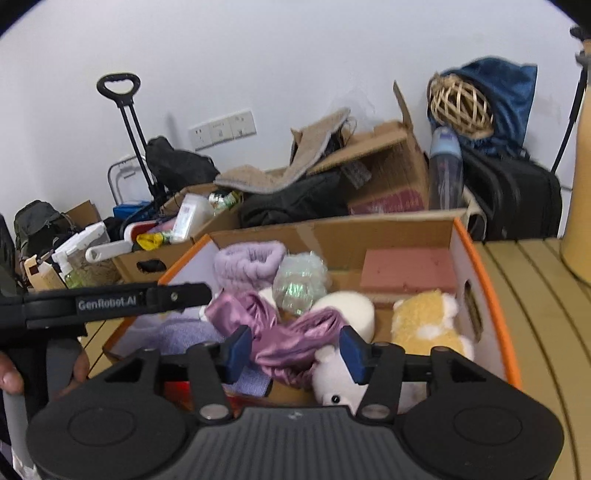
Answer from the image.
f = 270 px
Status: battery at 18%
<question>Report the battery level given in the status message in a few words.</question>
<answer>Battery at 18%</answer>
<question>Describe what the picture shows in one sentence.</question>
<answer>A black gripper faces an open cardboard box of soft toys, scrunchies and other small items on a slatted wooden surface, with bags and more boxes cluttered behind it against a white wall.</answer>
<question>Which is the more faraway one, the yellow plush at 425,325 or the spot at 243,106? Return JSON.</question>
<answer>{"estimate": "spot at 243,106"}</answer>
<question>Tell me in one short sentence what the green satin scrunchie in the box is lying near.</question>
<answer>The satin scrunchie is purple, not green, and it lies near white plush toys and a clear, shiny ball.</answer>
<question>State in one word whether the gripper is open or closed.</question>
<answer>Open</answer>
